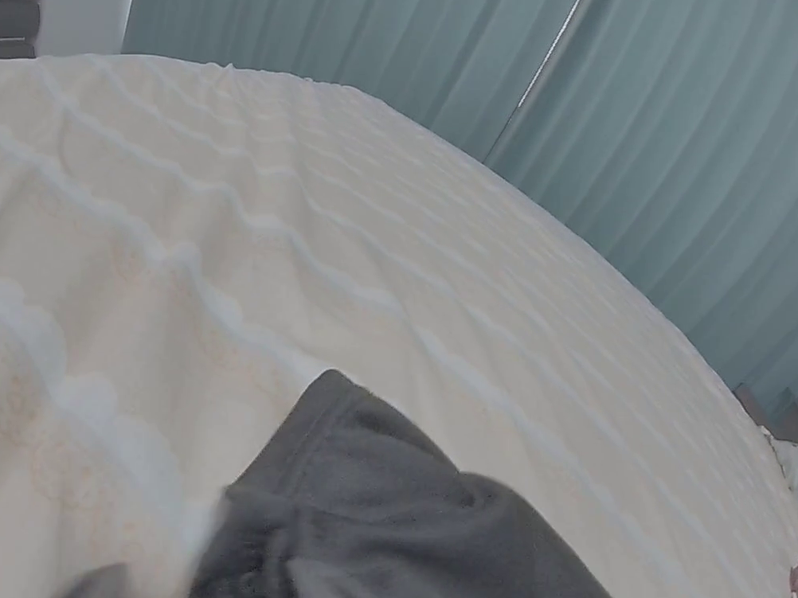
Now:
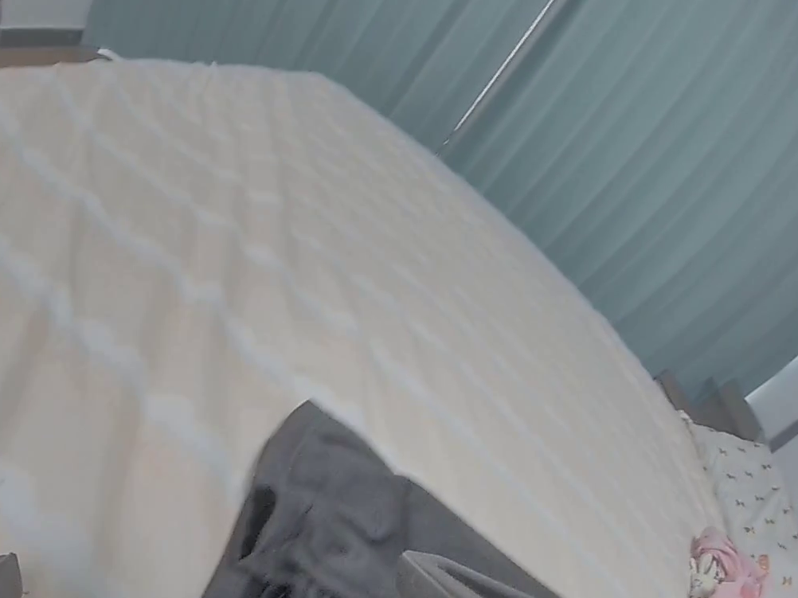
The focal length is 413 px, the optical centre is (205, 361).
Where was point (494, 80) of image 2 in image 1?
[534, 82]
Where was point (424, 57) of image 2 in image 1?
[460, 65]
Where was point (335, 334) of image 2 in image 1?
[365, 312]
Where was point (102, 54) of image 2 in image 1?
hidden
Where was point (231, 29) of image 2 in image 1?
[262, 57]
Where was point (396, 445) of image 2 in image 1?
[462, 453]
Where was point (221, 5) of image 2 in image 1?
[250, 34]
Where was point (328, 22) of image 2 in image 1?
[358, 40]
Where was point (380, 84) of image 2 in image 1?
[417, 98]
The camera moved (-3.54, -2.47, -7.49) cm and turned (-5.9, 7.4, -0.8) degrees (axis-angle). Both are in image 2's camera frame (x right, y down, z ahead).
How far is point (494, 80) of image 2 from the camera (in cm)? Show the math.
Same point in image 1: (534, 82)
Lens distortion: too large to triangulate
Depth by eye ≈ 98.5 cm
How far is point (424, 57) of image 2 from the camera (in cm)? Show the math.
Same point in image 1: (460, 65)
Lens distortion: too large to triangulate
Depth by eye ≈ 107.0 cm
